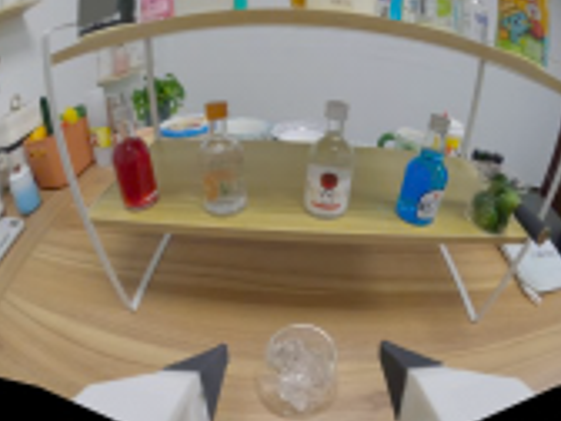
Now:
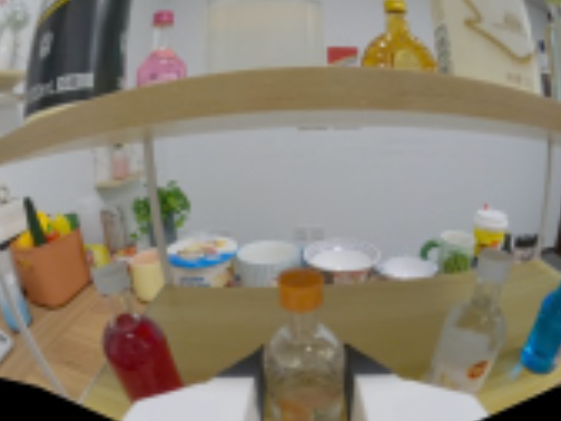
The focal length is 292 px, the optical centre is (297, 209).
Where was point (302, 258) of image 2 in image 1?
[269, 131]
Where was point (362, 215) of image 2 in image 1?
[351, 113]
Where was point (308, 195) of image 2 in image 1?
[301, 88]
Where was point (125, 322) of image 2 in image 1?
[127, 139]
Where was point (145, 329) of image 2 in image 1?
[138, 144]
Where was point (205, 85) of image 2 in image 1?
[168, 22]
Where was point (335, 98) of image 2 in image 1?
[214, 23]
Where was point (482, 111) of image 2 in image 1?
[282, 22]
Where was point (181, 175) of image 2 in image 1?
[179, 68]
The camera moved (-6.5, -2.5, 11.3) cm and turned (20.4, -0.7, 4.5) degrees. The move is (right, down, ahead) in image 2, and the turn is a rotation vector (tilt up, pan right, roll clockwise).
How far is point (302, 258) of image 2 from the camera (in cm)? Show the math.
Match in image 1: (269, 131)
Lens distortion: small
With the camera's turn undone = (269, 131) rotated by (-20.4, 0.7, -4.5) degrees = (272, 239)
Disparity in x = 272 - 302 = -30 px
Pixels from centre = 272 - 297 = -25 px
Depth = (focal length × move right - pixels from centre × move ahead) / disparity = (292 × (-6.5) - (-25) × 11.3) / (-30) = (-1898 - (-282.5)) / (-30) = -1615.5 / (-30) = 53.9 cm
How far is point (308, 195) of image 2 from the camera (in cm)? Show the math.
Match in image 1: (301, 88)
Lens distortion: too large to triangulate
Estimated depth ≈ 197.0 cm
